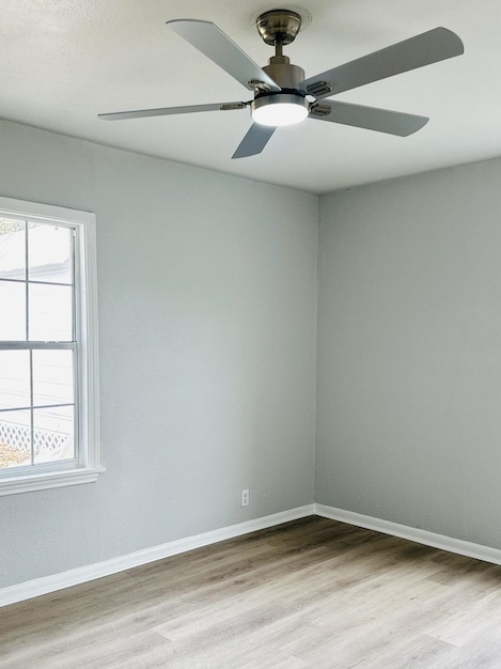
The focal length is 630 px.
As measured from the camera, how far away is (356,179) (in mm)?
4605

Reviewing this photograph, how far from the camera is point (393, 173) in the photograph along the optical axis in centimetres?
445

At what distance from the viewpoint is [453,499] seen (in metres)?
4.23

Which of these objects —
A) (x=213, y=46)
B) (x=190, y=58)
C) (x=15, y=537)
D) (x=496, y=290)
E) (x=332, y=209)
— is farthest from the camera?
(x=332, y=209)

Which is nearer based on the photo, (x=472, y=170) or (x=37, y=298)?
(x=37, y=298)

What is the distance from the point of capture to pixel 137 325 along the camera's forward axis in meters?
3.91

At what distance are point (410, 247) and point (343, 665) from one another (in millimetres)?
2856

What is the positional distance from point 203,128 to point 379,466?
8.91 ft

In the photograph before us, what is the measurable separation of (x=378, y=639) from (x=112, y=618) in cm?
134

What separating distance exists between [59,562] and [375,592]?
71.6 inches

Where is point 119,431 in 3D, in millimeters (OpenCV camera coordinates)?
(-809, 596, 3809)

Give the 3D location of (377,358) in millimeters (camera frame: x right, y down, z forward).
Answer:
(952, 184, 4707)

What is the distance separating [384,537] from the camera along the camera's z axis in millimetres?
4493

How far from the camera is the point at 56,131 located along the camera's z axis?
139 inches

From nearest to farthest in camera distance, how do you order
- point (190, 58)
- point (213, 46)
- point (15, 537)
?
point (213, 46), point (190, 58), point (15, 537)

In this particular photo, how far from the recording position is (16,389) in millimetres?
3406

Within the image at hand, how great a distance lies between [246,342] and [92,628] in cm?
225

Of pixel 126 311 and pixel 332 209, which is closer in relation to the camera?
pixel 126 311

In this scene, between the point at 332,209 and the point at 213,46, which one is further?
the point at 332,209

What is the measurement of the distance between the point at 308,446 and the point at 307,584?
1563 mm

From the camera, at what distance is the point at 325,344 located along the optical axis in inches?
200

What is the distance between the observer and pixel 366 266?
15.7ft

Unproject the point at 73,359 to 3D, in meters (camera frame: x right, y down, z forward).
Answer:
(-1.04, 0.15, 3.64)
